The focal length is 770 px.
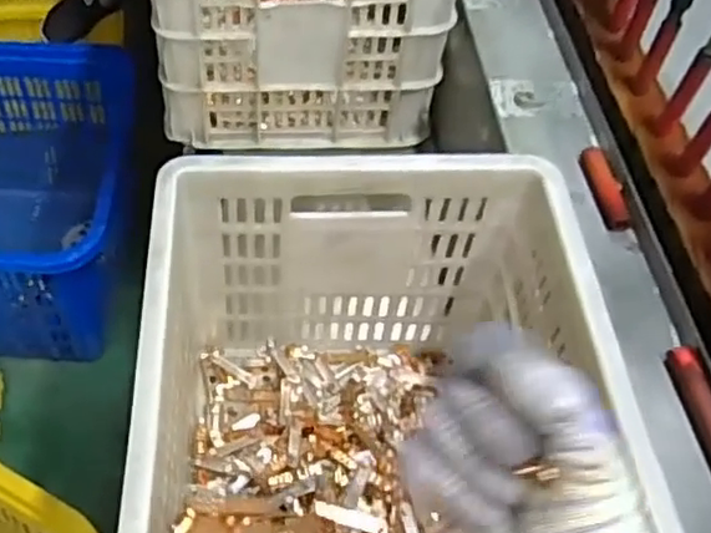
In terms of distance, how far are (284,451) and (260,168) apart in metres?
0.25

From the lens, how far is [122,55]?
1.54 m

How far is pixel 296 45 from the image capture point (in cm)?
84.6

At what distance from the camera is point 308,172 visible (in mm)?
599

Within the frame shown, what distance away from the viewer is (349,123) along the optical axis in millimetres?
949

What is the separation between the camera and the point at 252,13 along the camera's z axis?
81.4 centimetres

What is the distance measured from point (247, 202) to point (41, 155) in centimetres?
125.5

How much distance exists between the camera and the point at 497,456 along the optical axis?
0.32 metres

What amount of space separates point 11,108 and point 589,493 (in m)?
1.58

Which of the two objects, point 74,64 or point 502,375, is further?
point 74,64

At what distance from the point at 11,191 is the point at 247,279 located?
1221 millimetres

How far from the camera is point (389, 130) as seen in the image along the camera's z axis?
3.139ft

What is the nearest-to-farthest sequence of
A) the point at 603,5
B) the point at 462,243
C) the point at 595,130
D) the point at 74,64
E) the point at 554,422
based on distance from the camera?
1. the point at 554,422
2. the point at 462,243
3. the point at 595,130
4. the point at 603,5
5. the point at 74,64

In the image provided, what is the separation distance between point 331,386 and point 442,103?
0.40 meters

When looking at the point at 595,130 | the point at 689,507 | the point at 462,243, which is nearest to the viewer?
the point at 689,507

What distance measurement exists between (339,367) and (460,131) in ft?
1.09

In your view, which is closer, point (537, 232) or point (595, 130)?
point (537, 232)

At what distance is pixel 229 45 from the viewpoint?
0.85m

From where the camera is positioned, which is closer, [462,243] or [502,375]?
[502,375]

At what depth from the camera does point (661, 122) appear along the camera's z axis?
2.366ft

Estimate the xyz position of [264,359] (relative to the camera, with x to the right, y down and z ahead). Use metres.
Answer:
(-0.093, 0.092, 0.757)

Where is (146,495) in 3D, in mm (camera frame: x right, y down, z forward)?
(-117, 128, 414)

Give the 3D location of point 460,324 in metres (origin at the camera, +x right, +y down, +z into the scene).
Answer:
(0.092, 0.054, 0.740)
